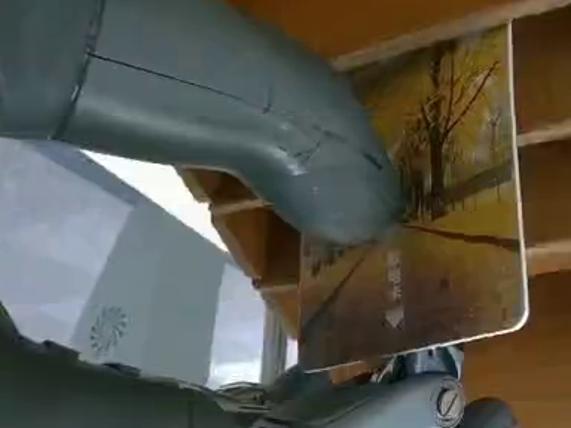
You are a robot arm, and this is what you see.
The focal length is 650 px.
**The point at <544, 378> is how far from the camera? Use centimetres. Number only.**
21.0

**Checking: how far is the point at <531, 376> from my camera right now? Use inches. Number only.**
8.4

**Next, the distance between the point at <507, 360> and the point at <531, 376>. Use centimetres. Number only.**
1.1

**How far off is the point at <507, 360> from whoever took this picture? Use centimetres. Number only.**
22.0

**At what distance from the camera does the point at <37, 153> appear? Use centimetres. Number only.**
179.3

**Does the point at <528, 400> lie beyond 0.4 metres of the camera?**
no

